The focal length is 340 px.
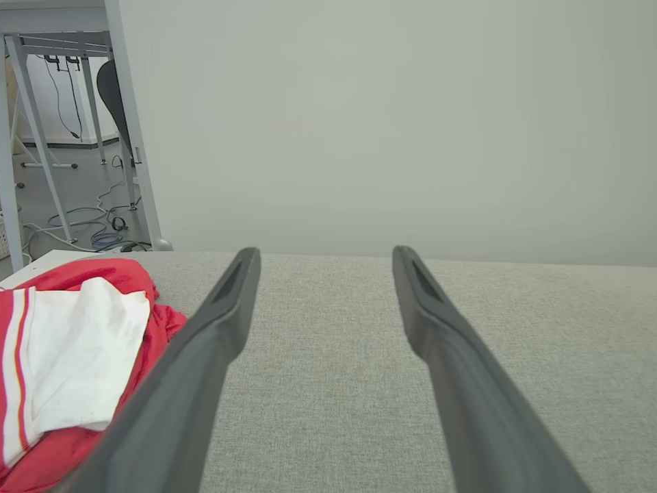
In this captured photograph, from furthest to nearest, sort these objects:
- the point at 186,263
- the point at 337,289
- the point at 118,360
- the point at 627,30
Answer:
the point at 627,30
the point at 186,263
the point at 337,289
the point at 118,360

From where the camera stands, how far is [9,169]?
2.787ft

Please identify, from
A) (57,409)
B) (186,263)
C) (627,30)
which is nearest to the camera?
(57,409)

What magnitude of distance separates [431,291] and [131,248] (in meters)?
1.272

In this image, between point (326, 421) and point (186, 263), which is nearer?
point (326, 421)

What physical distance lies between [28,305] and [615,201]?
0.895 meters

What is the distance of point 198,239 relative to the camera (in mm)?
750

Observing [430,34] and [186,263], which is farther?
[430,34]

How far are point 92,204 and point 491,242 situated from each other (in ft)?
5.902

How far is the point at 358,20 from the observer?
524 mm

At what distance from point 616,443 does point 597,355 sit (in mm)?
98

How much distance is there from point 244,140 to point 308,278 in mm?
354

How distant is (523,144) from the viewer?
599 millimetres

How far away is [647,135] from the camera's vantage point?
57.7cm

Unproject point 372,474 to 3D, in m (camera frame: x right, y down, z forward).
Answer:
(0.029, 0.149, 0.220)

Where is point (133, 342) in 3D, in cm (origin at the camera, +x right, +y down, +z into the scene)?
(-15.1, 7.5, 25.1)

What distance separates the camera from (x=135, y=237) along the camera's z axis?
1298 millimetres

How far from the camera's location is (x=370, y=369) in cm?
29.3

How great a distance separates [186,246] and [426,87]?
601 millimetres

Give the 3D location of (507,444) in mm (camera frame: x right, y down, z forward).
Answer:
(29, 32, 55)

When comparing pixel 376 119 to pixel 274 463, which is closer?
pixel 274 463

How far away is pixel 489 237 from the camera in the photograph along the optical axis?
69.2cm

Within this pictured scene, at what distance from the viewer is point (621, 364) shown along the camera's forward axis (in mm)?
313
